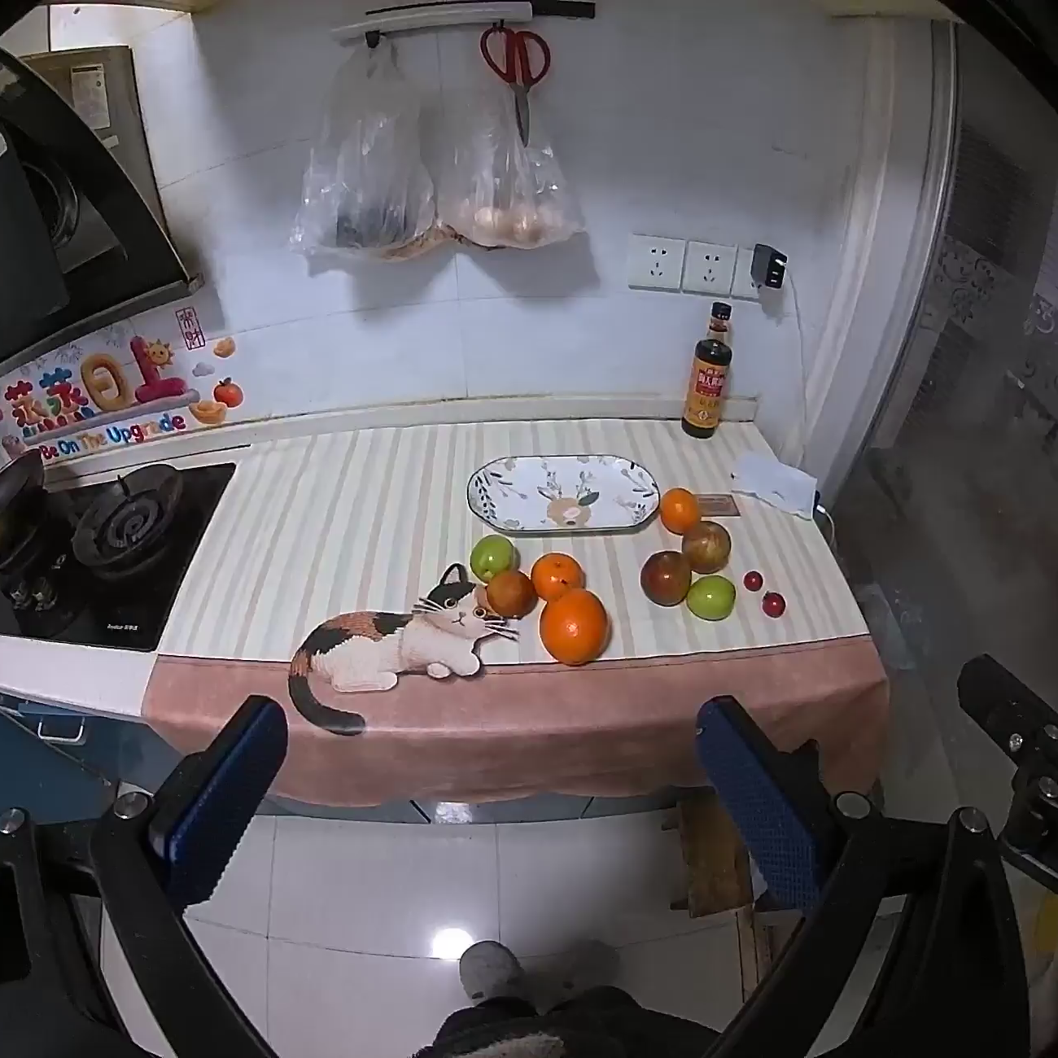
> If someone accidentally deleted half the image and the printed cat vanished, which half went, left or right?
left
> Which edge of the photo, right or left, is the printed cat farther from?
right
